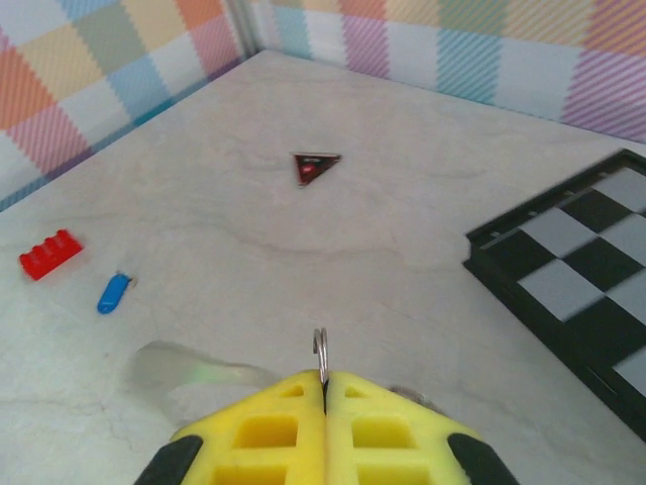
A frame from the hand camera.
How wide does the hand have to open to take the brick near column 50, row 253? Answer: About 1.4 in.
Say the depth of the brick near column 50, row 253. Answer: About 18.7 in.
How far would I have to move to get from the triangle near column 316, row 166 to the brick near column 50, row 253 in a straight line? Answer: About 13.4 in.
